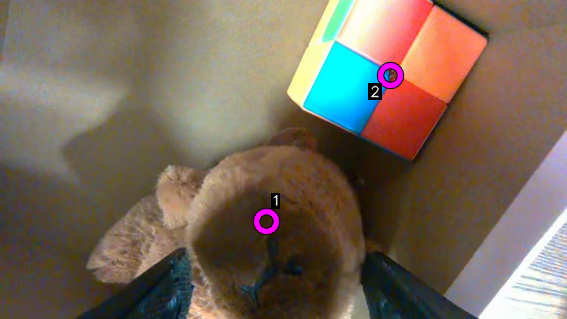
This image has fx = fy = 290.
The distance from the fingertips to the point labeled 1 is 22 millimetres.
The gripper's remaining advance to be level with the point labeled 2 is 31 millimetres.
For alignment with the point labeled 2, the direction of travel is right.
